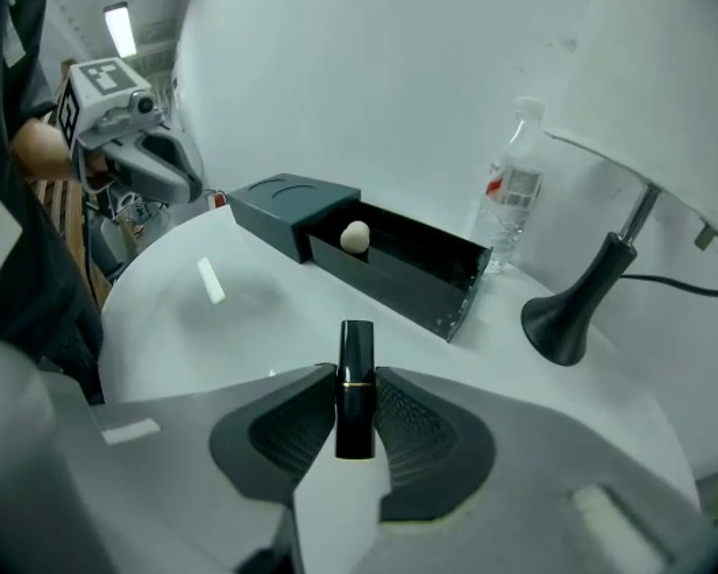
Give me the range from the camera to the spot at (220, 201). Answer in centimetres.
=> 161.7
Estimate the distance from the camera to the spot at (240, 276). Answer in centimetres.
=> 29.4
Which is farther from the spot the photo was taken from, the spot at (207, 107) or the spot at (258, 308)?
=> spot at (207, 107)
